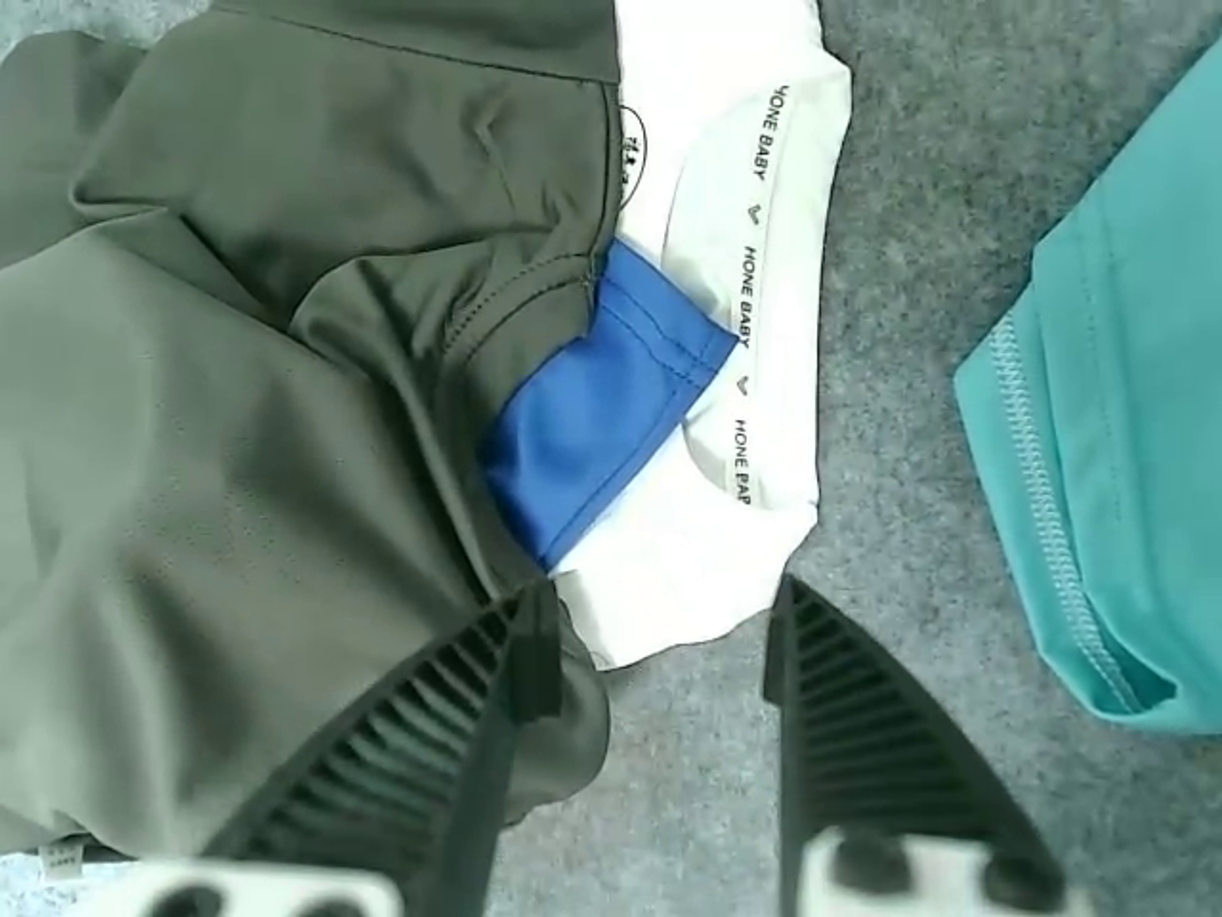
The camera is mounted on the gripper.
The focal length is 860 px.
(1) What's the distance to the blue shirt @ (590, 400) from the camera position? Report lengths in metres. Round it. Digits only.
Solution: 0.24
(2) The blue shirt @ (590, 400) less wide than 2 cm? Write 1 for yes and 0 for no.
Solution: 0
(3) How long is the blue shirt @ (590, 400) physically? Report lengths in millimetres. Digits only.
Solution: 81
